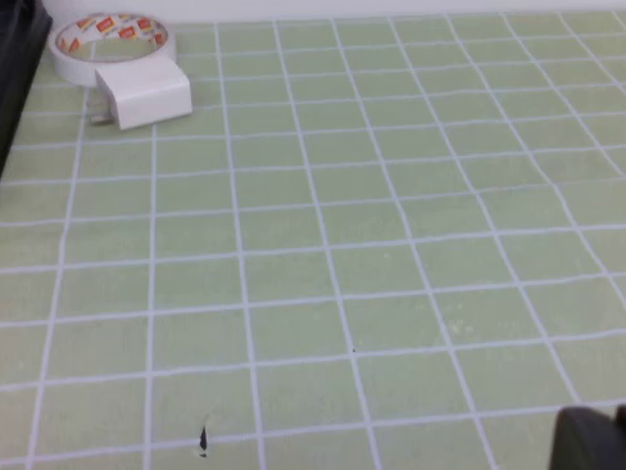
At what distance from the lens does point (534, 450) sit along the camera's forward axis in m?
0.335

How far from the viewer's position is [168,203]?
45.9cm

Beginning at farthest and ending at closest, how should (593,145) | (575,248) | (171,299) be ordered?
(593,145) > (575,248) > (171,299)

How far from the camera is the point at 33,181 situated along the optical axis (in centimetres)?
47.2

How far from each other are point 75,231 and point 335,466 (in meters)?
0.207

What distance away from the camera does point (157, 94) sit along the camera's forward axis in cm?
51.3

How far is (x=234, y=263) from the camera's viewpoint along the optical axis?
16.51 inches

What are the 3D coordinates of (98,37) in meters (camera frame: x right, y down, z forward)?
(-0.168, -0.154, 0.615)

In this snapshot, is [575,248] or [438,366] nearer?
[438,366]

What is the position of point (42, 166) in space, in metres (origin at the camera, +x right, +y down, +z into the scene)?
(-0.168, -0.043, 0.485)

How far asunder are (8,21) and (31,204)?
19.9 cm

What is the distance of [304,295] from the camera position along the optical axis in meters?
0.402

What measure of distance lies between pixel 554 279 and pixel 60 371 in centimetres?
25.6

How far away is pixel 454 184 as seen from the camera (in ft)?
1.581

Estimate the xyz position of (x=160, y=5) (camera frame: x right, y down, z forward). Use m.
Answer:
(-0.125, -0.188, 0.644)

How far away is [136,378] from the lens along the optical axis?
1.173 ft

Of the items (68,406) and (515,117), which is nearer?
(68,406)

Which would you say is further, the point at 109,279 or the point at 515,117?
the point at 515,117

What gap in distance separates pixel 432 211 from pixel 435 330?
9.7 centimetres

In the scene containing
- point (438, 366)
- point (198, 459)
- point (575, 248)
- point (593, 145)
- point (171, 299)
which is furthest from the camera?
point (593, 145)

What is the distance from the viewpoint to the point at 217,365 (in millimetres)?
365

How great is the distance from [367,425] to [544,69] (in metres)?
0.363

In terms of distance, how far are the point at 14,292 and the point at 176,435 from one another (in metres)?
0.128
